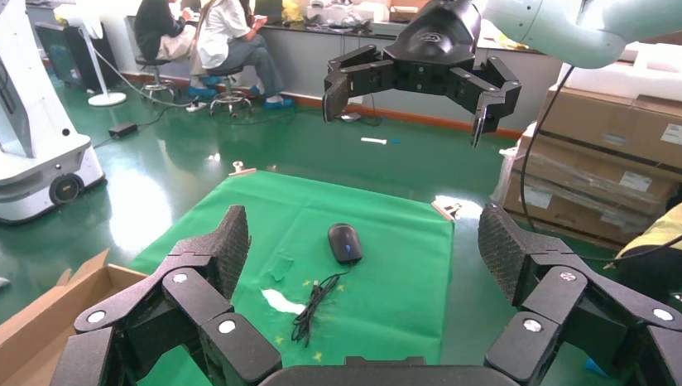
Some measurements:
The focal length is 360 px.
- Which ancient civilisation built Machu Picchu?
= The Inca
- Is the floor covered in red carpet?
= No, it's a shiny green floor
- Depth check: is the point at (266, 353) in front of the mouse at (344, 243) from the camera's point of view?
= yep
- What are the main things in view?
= Computer mouse, green cloth, robot grippers, cardboard boxes, stools, seated people
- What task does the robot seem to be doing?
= It seems to be getting ready to pick up the computer mouse from the green cloth.
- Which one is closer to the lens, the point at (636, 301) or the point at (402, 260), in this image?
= point at (636, 301)
